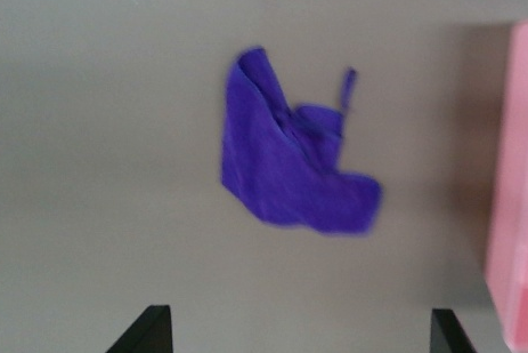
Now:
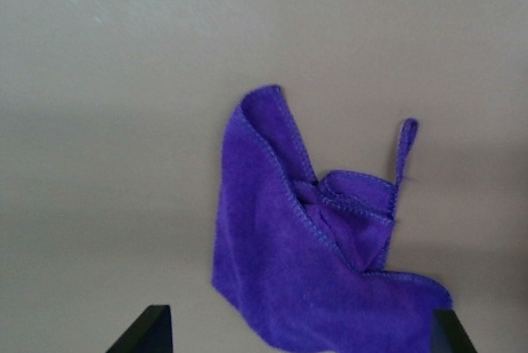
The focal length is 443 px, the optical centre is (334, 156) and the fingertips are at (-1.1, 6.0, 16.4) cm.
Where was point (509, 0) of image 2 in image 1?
out of view
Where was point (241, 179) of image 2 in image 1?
[238, 111]
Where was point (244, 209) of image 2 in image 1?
[241, 131]
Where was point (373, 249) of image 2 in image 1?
[328, 156]
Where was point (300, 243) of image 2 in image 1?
[280, 152]
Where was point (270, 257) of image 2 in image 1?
[261, 162]
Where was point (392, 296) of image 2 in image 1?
[342, 187]
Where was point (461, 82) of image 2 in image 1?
[383, 43]
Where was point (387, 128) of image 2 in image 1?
[335, 74]
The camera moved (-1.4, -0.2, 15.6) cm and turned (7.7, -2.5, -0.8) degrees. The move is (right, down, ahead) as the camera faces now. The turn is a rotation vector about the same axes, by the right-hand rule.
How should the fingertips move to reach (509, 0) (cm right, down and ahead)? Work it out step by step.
Match in image 1: out of view, so can't triangulate
Depth by eye ≈ 27.6 cm
Right of the camera = (x − centre x) × depth ÷ focal length = (509 − 334) × 27.6 ÷ 443 = 10.9 cm
Down from the camera = (y − centre y) × depth ÷ focal length = (0 − 156) × 27.6 ÷ 443 = -9.7 cm
Offset = (right, down, depth) − fingertips = (10.9, -9.7, 27.6) − (-1.1, 6.0, 16.4) = (12.0, -15.7, 11.2) cm
Between the fingers? no
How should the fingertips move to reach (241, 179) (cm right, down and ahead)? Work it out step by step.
Match in image 1: (238, 111)
Lens distortion: small
With the camera's turn undone = (238, 111) rotated by (-7.7, 2.5, 0.8) degrees = (259, 170)
Disparity in x = 259 − 241 = 18 px
Pixels from centre = 259 − 334 = -75 px
Depth = (focal length × move right − pixels from centre × move ahead) ÷ disparity = (443 × (-1.4) − (-75) × 15.6) ÷ 18 = (-620.2 − (-1170)) ÷ 18 = 549.8 ÷ 18 = 30.5 cm
Right of the camera = (x − centre x) × depth ÷ focal length = (241 − 334) × 30.5 ÷ 443 = -6.4 cm
Down from the camera = (y − centre y) × depth ÷ focal length = (179 − 156) × 30.5 ÷ 443 = 1.6 cm
Offset = (right, down, depth) − fingertips = (-6.4, 1.6, 30.5) − (-1.1, 6.0, 16.4) = (-5.3, -4.4, 14.1) cm
Between the fingers? no
